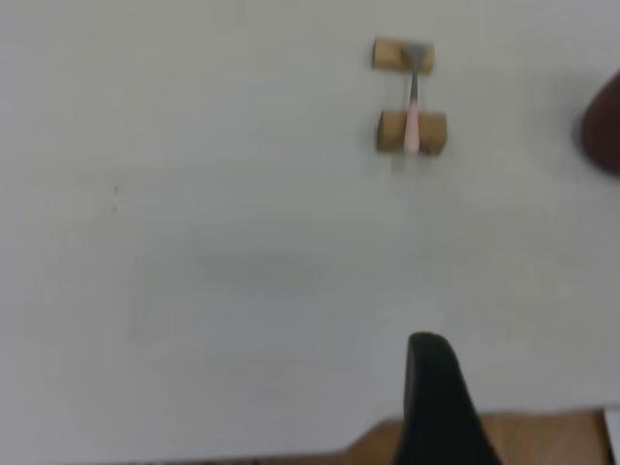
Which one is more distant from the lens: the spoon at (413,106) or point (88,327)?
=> The spoon at (413,106)
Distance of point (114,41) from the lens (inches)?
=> 24.6 inches
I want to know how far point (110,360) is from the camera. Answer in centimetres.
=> 48.3 centimetres
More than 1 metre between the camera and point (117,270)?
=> Nope
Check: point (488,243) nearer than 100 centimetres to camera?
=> Yep
